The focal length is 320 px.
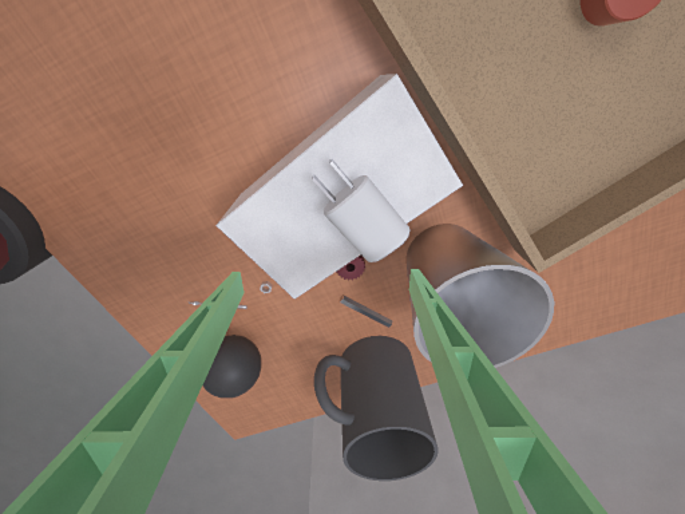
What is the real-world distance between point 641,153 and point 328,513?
2.053 ft

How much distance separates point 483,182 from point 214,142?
190mm

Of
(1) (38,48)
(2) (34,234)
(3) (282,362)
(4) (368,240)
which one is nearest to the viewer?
(4) (368,240)

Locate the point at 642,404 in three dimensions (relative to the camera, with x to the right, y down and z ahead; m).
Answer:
(0.455, 0.224, 0.482)

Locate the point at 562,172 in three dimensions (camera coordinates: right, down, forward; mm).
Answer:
(170, -66, 245)

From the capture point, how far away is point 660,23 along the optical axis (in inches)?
7.90

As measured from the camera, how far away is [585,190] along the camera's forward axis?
0.832ft

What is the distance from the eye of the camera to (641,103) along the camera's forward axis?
0.733ft

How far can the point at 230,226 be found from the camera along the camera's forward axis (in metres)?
0.195

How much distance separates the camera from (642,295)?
31.1cm

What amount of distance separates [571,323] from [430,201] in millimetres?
249

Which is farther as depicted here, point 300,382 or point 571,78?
point 300,382

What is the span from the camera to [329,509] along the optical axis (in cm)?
52.8

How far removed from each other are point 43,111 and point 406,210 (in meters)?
0.254

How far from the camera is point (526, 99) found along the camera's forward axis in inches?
8.66

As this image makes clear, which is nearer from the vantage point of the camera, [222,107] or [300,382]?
[222,107]

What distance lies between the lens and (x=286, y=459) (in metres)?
2.091
